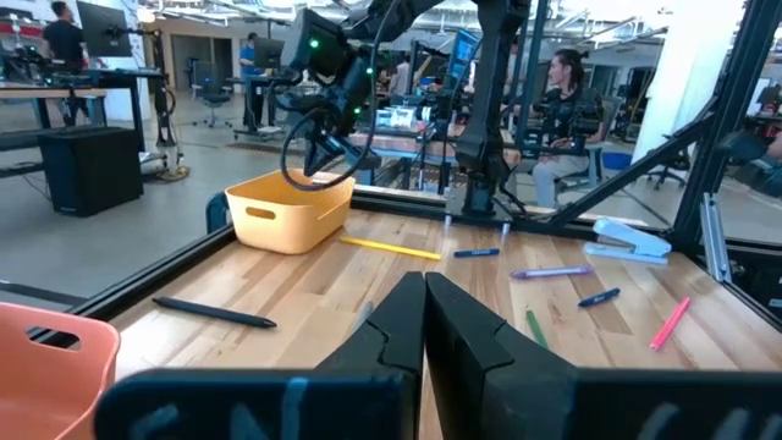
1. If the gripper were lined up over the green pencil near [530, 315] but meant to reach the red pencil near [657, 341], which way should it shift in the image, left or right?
Right
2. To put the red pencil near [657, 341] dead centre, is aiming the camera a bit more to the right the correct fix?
Yes
